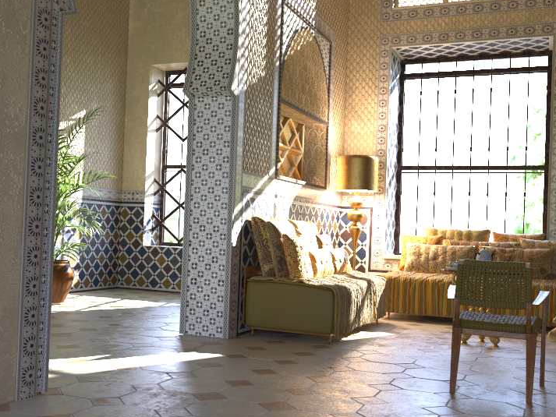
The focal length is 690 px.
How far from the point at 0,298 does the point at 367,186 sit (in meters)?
8.10

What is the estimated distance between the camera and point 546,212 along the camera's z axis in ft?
42.7

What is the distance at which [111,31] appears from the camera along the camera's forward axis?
48.6 ft

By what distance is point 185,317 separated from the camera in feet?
29.3

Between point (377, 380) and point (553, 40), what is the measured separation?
8.15 m

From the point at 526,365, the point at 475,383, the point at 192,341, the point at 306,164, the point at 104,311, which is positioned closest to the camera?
the point at 526,365

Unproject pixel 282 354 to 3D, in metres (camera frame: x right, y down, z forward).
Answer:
(0.05, 1.66, 7.84)

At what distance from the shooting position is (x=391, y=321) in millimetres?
11366

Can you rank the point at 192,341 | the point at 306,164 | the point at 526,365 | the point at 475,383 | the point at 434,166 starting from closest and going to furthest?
the point at 526,365 → the point at 475,383 → the point at 192,341 → the point at 306,164 → the point at 434,166

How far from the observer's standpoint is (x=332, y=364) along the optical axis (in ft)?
24.2

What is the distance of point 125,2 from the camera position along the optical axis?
15286 millimetres

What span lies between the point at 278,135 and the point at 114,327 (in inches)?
143

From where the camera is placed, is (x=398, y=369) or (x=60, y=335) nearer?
(x=398, y=369)

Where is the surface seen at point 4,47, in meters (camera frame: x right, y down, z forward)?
(-2.03, -1.20, 5.06)

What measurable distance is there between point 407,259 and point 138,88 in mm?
7126

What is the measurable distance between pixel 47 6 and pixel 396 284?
25.6 feet

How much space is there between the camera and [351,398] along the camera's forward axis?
586cm

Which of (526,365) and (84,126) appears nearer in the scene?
(526,365)

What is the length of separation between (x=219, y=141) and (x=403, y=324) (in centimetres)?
441

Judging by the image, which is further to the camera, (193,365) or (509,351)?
(509,351)

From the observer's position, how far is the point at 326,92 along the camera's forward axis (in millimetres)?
12331

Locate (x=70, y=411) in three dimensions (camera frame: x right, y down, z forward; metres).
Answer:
(-1.53, 1.50, 5.01)

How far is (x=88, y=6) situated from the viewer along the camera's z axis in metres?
14.1
